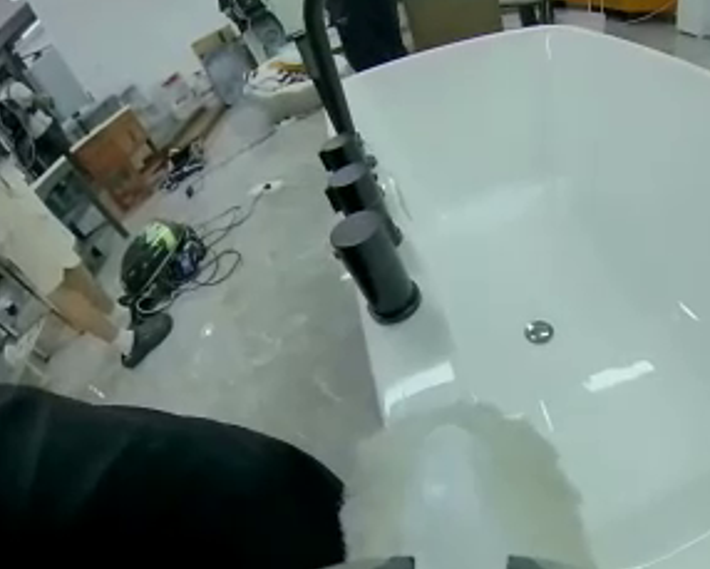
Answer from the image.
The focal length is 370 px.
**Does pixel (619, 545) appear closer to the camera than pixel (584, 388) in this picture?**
Yes.

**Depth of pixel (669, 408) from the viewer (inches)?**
20.3 inches.

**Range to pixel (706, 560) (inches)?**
12.3 inches.

